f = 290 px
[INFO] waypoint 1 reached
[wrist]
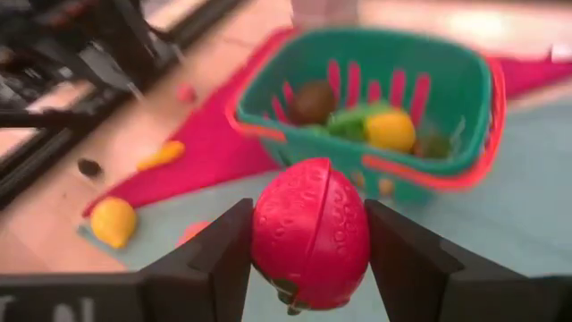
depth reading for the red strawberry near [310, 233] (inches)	3.3
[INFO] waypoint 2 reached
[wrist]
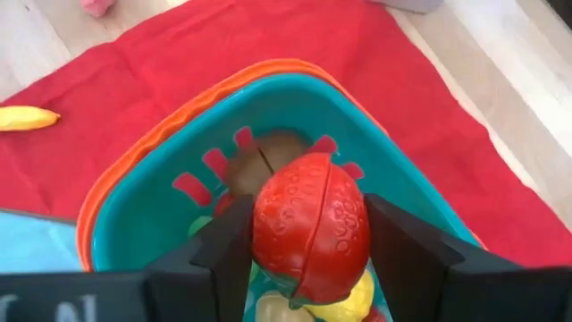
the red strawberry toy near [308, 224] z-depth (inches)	3.2
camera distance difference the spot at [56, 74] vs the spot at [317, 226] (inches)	6.3
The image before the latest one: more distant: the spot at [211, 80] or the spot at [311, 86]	spot at [211, 80]
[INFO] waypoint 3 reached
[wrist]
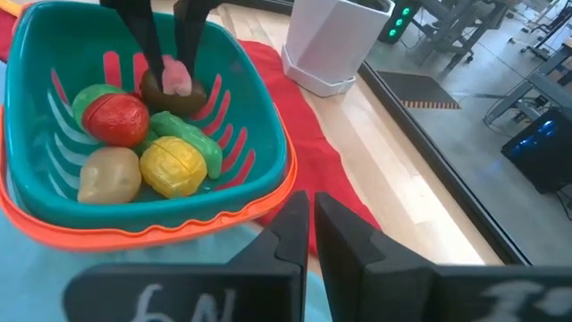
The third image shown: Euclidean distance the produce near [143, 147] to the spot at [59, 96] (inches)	3.4
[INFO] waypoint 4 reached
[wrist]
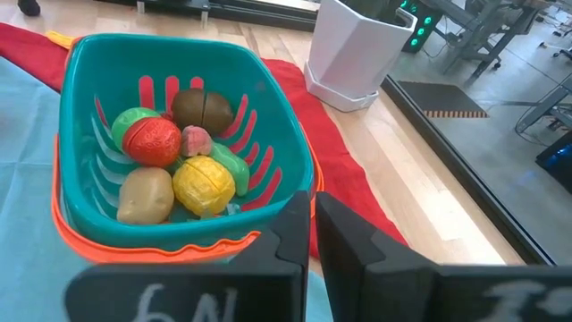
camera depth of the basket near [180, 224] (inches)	6.4
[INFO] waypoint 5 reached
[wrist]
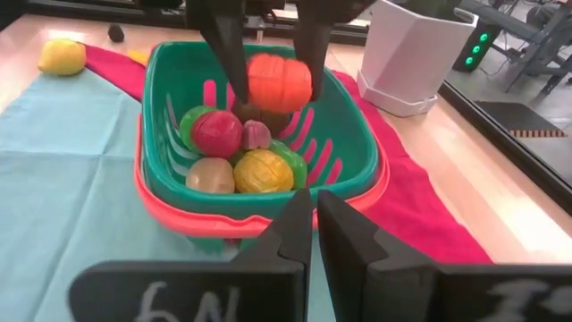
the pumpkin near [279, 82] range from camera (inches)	7.9
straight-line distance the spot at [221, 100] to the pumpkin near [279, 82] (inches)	6.5
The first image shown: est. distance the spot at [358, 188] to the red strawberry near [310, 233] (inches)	8.1
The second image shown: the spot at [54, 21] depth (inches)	10.0
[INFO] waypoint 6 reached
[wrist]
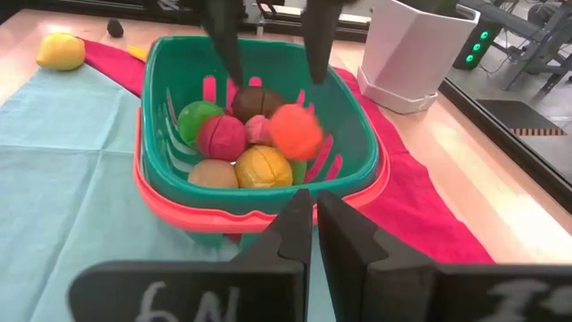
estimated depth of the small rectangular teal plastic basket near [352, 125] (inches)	9.3
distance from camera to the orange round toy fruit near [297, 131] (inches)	10.0
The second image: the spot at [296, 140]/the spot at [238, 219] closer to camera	spot at [238, 219]
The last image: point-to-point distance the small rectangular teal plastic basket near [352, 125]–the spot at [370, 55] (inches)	10.0
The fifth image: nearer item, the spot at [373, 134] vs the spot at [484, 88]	spot at [373, 134]
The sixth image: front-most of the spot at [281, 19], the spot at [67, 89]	spot at [67, 89]
